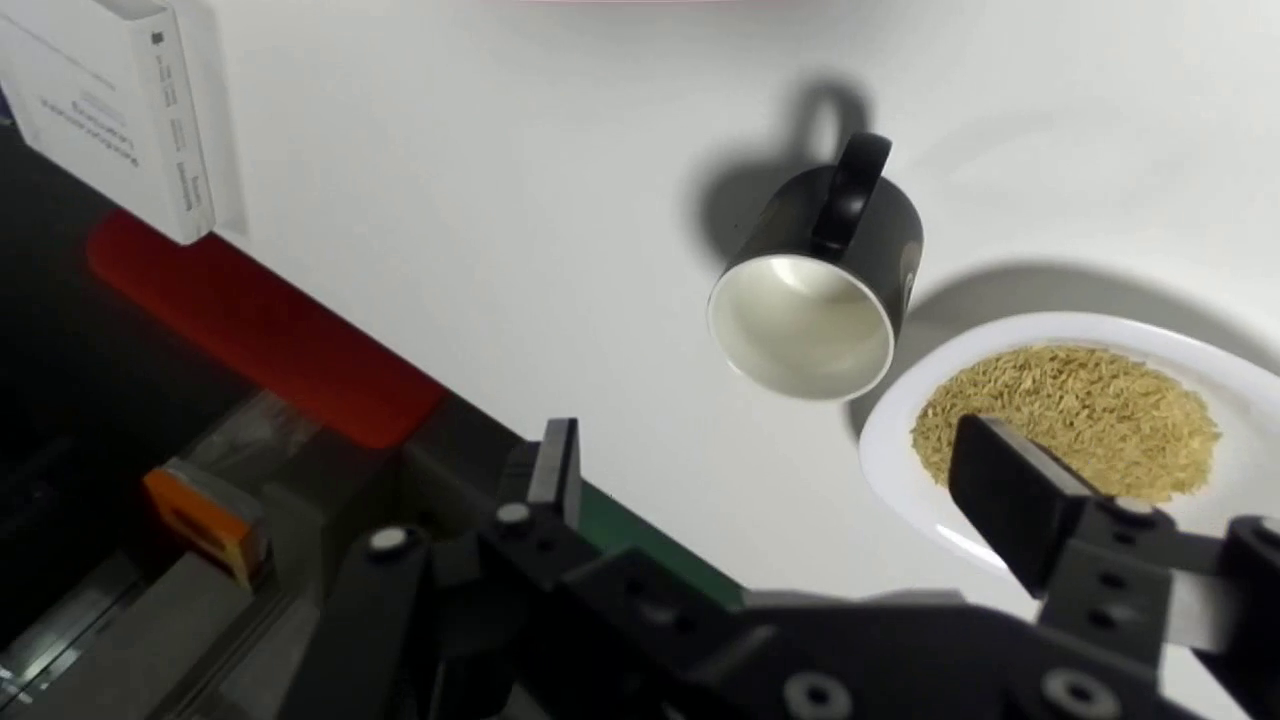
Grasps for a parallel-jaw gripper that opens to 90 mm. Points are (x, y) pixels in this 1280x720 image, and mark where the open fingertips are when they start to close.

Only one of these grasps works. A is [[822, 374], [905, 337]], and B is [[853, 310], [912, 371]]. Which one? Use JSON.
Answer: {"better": "B", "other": "too_narrow"}

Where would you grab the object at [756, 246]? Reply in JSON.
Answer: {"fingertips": [[710, 212], [791, 271]]}

